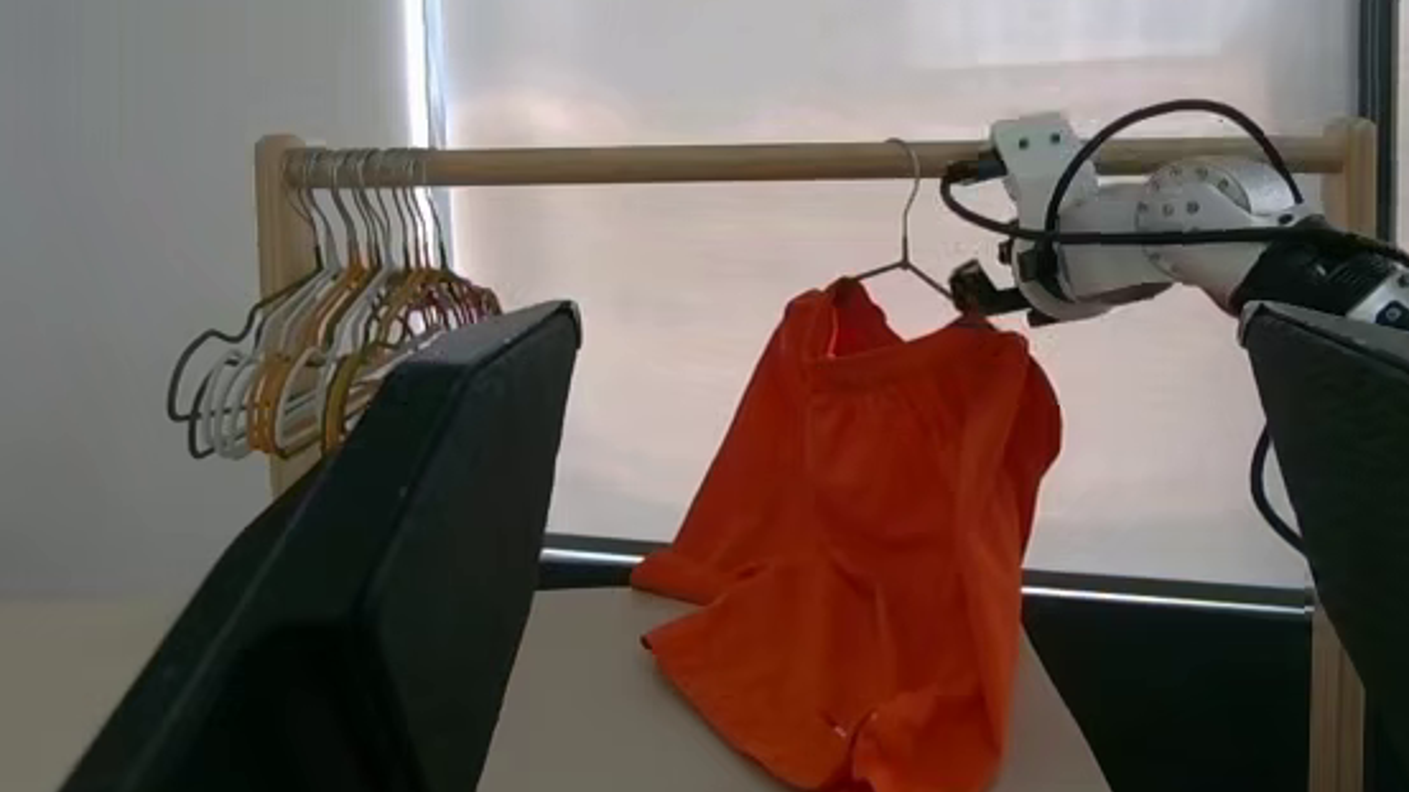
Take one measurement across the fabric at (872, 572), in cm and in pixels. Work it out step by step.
True span ≈ 27.4 cm
Opposite edges: (762, 762), (1012, 333)
Span in the image = √((1012 - 762)² + (762 - 333)²) = 497 px
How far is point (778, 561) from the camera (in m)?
0.667
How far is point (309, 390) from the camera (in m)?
0.642
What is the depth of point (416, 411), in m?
0.072
